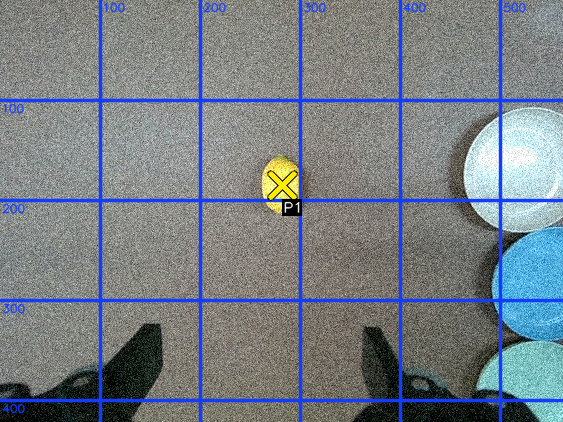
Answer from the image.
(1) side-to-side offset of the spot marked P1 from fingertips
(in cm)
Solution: For the spot marked P1: 0.7 centimeters right.
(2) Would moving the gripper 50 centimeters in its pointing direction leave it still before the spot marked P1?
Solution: no
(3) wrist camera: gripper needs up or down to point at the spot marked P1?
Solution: Up.
